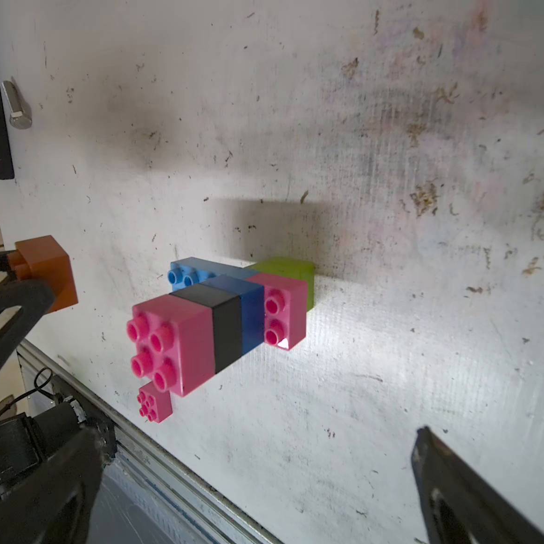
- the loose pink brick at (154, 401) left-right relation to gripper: left
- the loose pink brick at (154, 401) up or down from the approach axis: down
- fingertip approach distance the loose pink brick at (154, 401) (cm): 18.0
